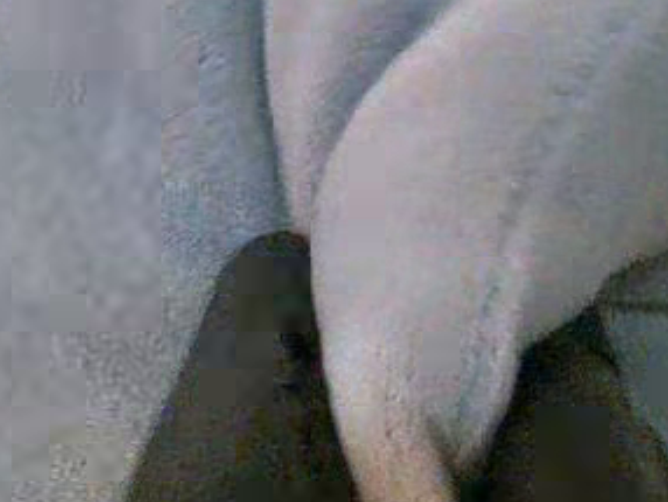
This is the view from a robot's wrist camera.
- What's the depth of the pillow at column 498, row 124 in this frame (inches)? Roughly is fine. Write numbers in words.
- Three inches.
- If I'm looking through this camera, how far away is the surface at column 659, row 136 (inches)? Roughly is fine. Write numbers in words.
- Three inches.
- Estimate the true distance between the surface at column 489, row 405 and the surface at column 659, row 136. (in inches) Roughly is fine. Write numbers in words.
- One inch.
